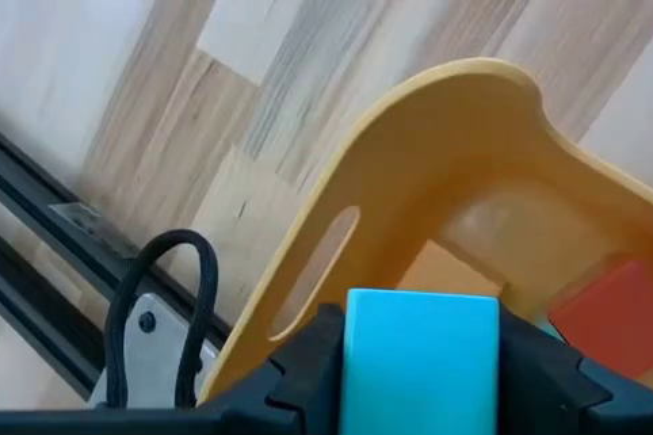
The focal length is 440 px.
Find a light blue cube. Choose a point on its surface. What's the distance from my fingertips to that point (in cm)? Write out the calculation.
Where the fingertips would meet: pixel (406, 324), depth ≈ 11.0 cm
Light blue cube: pixel (420, 336), depth ≈ 8.2 cm
Ahead = object depth − fingertip depth = 8.2 − 11.0 = -2.8 cm
Right of the fingertips ≈ 0.0 cm
Down from the fingertips ≈ -0.2 cm
Straight-line distance = √(ahead² + right² + down²) = √((-2.8)² + 0.0² + (-0.2)²) = 2.8 cm
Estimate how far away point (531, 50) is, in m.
0.162
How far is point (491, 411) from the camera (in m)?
0.079
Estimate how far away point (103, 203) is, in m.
0.237
